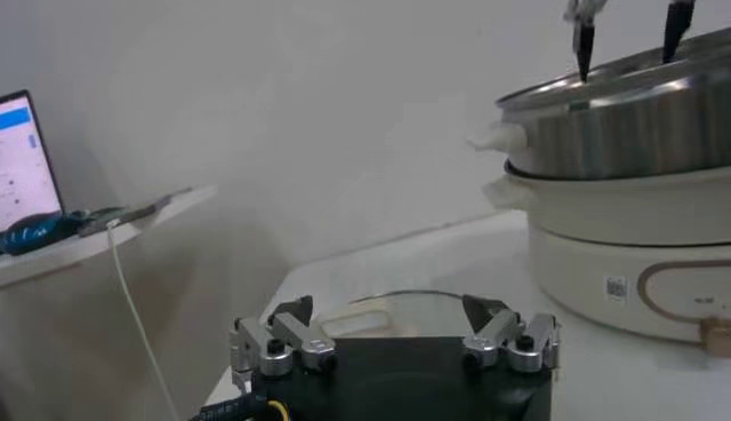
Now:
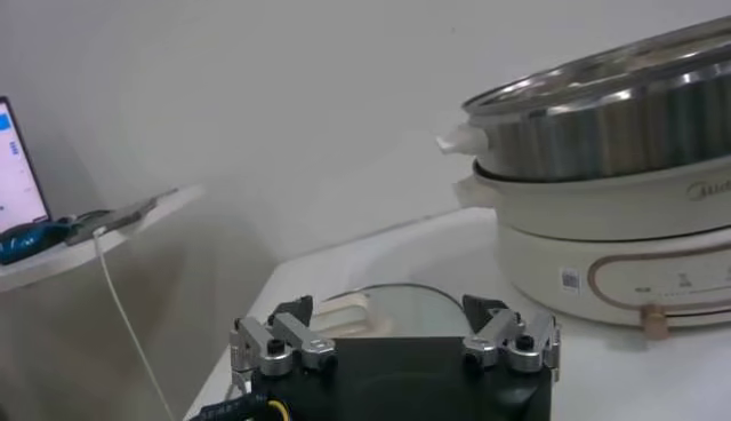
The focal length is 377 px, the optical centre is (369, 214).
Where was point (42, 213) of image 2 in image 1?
[56, 207]
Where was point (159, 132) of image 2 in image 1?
[176, 129]
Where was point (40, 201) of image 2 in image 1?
[55, 195]
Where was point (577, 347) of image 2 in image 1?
[622, 363]
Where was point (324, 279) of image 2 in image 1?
[340, 285]
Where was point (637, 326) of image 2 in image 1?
[697, 342]
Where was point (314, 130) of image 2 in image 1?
[333, 131]
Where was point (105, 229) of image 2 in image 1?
[119, 221]
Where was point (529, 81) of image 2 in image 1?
[565, 82]
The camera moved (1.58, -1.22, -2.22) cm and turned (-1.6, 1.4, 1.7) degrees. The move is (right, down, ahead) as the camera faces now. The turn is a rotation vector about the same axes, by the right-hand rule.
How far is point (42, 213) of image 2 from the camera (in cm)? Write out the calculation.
Same point in image 1: (56, 207)
Lens distortion: small
Corrected for the turn = (56, 207) rotated by (1.6, -1.4, -1.7) degrees = (40, 206)
Shift in y = 206 - 213 = -7 px, too small to triangulate
Depth by eye ≈ 68.0 cm
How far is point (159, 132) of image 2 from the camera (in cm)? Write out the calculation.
Same point in image 1: (176, 129)
Lens distortion: small
Corrected for the turn = (176, 129) rotated by (1.6, -1.4, -1.7) degrees = (160, 123)
Shift in y = 123 - 132 = -9 px, too small to triangulate
Depth by eye ≈ 72.6 cm
